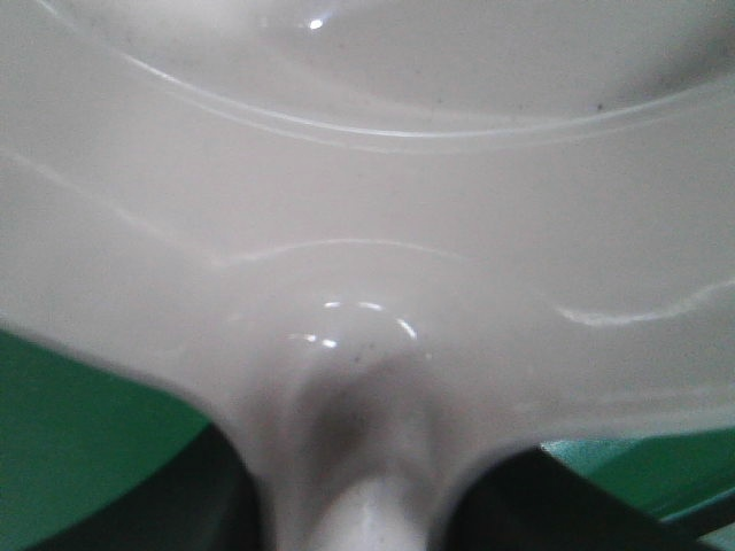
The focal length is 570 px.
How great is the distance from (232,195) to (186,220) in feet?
0.034

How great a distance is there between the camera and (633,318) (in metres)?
0.095

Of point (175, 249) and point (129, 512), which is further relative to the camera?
point (175, 249)

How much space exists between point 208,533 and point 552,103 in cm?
9.7

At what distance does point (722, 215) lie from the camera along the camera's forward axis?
0.104 metres

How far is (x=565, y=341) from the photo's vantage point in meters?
0.100

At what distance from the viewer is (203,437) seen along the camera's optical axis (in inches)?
3.45

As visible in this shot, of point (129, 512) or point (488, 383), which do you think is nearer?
point (129, 512)

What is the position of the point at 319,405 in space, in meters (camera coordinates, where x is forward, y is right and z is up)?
(0.091, -0.005, -0.025)

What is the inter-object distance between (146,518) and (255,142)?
7.4cm

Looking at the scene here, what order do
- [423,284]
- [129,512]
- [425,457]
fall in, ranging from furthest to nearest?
[423,284] > [425,457] > [129,512]

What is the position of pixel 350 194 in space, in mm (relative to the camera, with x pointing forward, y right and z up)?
(115, 0, 11)

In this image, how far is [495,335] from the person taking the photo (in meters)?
0.099

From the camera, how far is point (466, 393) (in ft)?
0.305

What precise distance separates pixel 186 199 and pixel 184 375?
4.1 centimetres

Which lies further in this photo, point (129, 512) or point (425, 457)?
point (425, 457)

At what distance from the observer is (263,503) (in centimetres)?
8.2

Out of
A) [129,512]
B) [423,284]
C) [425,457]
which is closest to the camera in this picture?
[129,512]

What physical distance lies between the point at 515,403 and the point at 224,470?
1.92 inches

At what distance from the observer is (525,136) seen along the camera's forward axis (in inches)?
4.54

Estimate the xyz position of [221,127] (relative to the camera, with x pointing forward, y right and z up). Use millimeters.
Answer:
(117, -27, 25)

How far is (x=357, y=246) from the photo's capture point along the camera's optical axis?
0.110m
